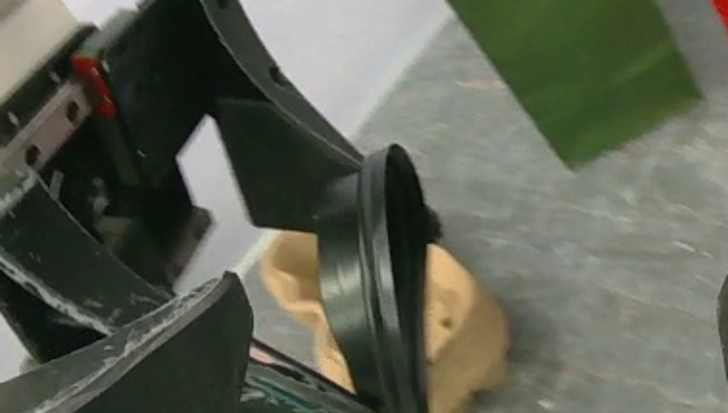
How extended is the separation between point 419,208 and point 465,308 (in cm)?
22.1

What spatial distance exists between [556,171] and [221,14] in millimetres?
387

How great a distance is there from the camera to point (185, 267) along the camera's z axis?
30.9 centimetres

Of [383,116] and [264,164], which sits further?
[383,116]

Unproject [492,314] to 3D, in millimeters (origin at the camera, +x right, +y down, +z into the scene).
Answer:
(78, 65, 495)

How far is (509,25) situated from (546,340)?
20.4 cm

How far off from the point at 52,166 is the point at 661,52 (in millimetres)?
408

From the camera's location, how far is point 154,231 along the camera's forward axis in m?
0.30

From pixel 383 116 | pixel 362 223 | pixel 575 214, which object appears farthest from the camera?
pixel 383 116

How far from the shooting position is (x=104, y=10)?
2.480 ft

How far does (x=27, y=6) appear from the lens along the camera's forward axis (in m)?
0.24

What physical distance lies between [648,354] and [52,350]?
35.6 cm

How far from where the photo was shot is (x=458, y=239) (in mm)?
639

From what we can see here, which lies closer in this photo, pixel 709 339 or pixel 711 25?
pixel 709 339

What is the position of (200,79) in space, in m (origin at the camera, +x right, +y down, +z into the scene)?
(-0.054, -0.043, 0.292)

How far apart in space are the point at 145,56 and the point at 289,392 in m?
0.11

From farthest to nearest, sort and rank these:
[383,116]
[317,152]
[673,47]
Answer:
1. [383,116]
2. [673,47]
3. [317,152]

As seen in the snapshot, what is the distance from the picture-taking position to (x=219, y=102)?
0.971ft

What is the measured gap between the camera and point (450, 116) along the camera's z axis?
0.74 metres

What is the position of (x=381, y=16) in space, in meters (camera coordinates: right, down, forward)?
(0.021, -0.202, 0.890)

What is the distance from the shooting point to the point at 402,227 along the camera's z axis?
0.25 metres

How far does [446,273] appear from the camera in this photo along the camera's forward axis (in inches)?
20.11
